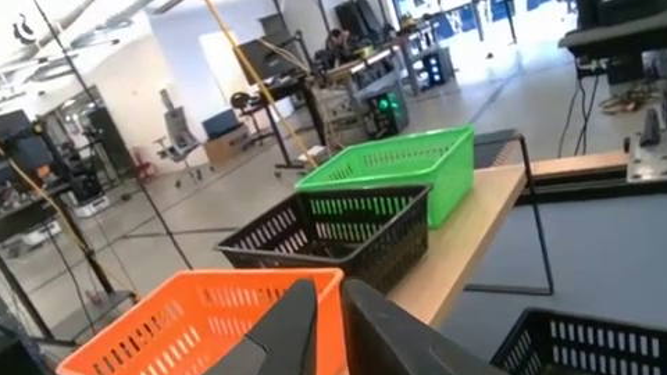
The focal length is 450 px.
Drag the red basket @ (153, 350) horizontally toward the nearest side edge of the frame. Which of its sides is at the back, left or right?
right

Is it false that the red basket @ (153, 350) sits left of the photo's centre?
no

